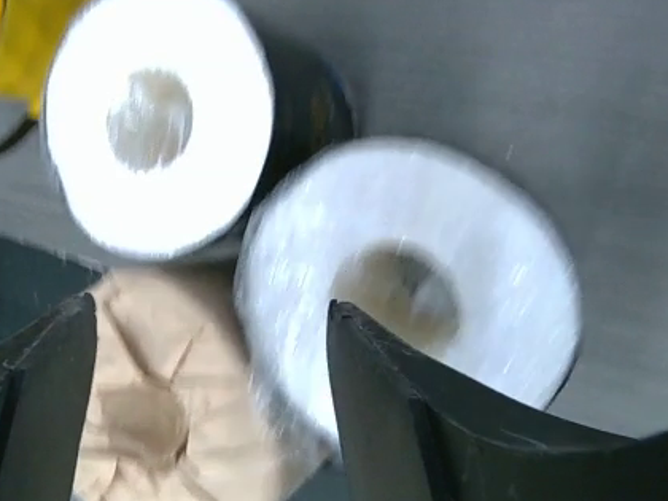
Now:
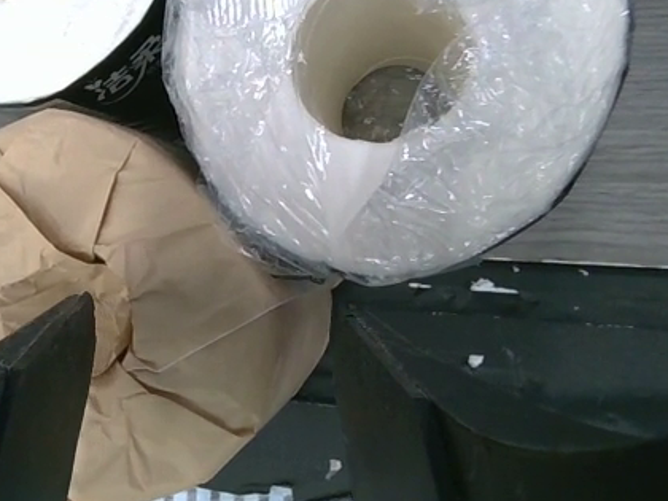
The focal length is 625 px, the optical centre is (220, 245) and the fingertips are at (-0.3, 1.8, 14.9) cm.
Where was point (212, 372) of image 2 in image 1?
[237, 485]
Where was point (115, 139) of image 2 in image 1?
[194, 313]
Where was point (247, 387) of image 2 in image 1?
out of view
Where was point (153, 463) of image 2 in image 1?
out of view
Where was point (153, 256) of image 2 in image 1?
[209, 402]
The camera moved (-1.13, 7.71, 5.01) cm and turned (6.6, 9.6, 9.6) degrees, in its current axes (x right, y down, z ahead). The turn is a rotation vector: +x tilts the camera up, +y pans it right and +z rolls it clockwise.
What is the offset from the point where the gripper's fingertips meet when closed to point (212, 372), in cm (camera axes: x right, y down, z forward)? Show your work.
Match in image 1: (237, 485)
Lens distortion: small
With the camera's turn undone = (237, 485) rotated by (-6.6, -9.6, -9.6) degrees = (179, 575)
Disparity in y = 575 - 372 = 203 px
Pixels from centre = 575 - 245 = 330 px
Depth = (focal length * move down - pixels from centre * move ahead) / disparity = (625 * 7.71 - 330 * 5.01) / 203 = (4818.75 - 1653.3) / 203 = 3165.45 / 203 = 15.6 cm
Right of the camera = (x - centre x) * depth / focal length = (212 - 220) * 15.6 / 625 = -0.2 cm
Down from the camera = (y - centre y) * depth / focal length = (372 - 245) * 15.6 / 625 = 3.2 cm
From the fingertips = (right, down, depth) - fingertips = (-0.2, 3.2, 15.6) - (-0.3, 1.8, 14.9) = (0.1, 1.4, 0.7) cm
Between the fingers? maybe
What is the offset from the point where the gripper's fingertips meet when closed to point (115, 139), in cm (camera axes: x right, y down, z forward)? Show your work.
Match in image 1: (194, 313)
Lens distortion: small
With the camera's turn undone = (194, 313) rotated by (-6.6, -9.6, -9.6) degrees = (105, 402)
Disparity in y = 402 - 139 = 263 px
Pixels from centre = 402 - 245 = 157 px
Depth = (focal length * move down - pixels from centre * move ahead) / disparity = (625 * 7.71 - 157 * 5.01) / 263 = (4818.75 - 786.57) / 263 = 4032.18 / 263 = 15.3 cm
Right of the camera = (x - centre x) * depth / focal length = (115 - 220) * 15.3 / 625 = -2.6 cm
Down from the camera = (y - centre y) * depth / focal length = (139 - 245) * 15.3 / 625 = -2.6 cm
From the fingertips = (right, down, depth) - fingertips = (-2.6, -2.6, 15.3) - (-0.3, 1.8, 14.9) = (-2.3, -4.4, 0.4) cm
Between the fingers? no
